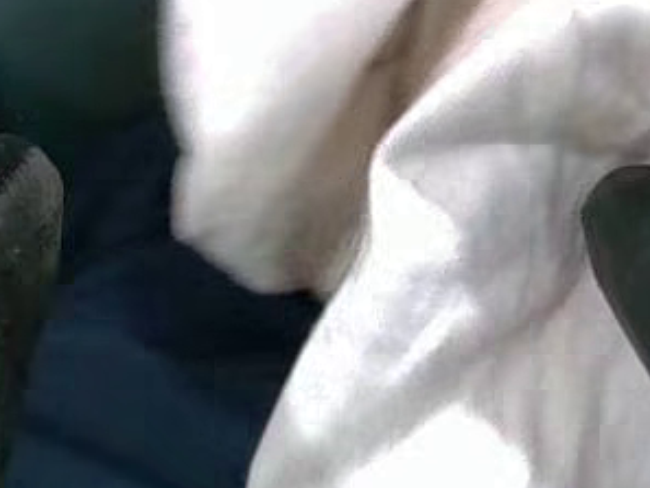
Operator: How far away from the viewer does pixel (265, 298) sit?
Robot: 179 millimetres
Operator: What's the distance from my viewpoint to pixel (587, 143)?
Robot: 100 millimetres
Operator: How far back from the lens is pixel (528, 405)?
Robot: 115 millimetres
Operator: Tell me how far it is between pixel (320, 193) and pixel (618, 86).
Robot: 69 millimetres
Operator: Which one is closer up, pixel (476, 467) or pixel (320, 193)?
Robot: pixel (476, 467)
